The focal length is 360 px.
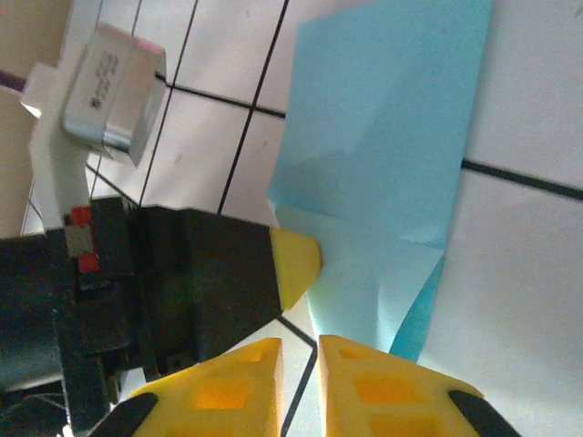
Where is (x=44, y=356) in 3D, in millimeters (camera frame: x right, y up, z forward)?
(-78, -43, 113)

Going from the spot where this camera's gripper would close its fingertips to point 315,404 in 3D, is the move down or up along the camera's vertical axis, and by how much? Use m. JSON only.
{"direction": "down", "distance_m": 0.053}

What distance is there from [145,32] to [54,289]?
0.30 m

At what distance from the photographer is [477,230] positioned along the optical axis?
13.2cm

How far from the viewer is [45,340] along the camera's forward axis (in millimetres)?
112

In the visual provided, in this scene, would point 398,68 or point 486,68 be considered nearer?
point 486,68

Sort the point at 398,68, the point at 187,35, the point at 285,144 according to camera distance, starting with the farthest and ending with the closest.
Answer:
the point at 187,35, the point at 285,144, the point at 398,68

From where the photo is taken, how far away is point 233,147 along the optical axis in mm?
225

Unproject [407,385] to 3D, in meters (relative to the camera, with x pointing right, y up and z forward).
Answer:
(0.022, -0.031, 0.068)

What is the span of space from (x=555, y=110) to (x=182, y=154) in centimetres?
22.1

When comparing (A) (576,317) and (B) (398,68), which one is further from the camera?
(B) (398,68)

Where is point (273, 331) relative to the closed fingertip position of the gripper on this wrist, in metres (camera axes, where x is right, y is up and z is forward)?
(-0.011, -0.024, 0.098)

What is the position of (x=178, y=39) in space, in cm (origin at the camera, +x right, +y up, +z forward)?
(-8.8, 14.3, 28.0)

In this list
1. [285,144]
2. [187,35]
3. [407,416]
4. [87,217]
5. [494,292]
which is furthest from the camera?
[187,35]

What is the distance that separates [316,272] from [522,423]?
9.3 cm

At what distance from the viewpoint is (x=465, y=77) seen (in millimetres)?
139

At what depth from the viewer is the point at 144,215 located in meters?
0.13

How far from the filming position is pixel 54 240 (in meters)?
0.10

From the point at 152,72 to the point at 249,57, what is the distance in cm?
10.6

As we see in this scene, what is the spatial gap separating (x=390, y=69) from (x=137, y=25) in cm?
27.7

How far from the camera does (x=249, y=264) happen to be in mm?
138

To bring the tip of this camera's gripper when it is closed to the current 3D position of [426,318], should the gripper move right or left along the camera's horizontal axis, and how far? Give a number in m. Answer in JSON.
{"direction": "right", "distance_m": 0.051}

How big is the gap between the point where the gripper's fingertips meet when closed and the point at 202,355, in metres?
0.05

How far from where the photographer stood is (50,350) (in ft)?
0.37

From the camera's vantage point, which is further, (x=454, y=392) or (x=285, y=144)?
(x=285, y=144)

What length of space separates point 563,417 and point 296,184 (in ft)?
0.46

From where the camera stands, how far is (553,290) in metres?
0.12
